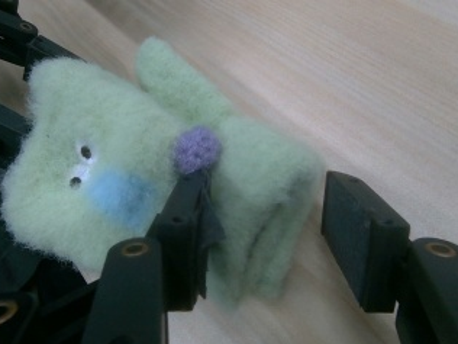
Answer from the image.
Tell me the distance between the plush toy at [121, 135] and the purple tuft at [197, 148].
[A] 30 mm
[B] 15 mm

A

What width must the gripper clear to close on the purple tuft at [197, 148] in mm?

16 mm

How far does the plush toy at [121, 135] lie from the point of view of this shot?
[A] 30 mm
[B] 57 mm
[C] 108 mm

C

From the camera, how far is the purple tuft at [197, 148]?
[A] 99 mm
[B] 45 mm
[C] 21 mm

A

